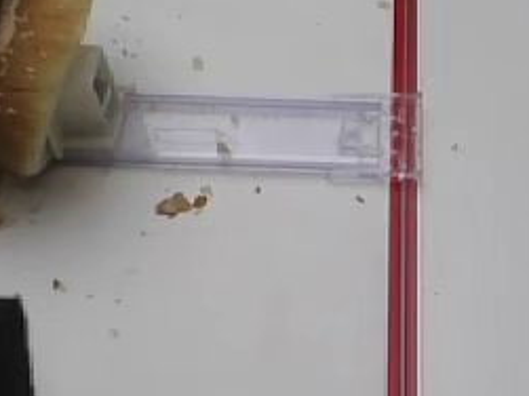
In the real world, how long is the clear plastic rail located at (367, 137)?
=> 4.7in
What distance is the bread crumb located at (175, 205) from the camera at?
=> 15.1in
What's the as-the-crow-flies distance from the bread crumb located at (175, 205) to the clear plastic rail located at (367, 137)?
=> 3.1in
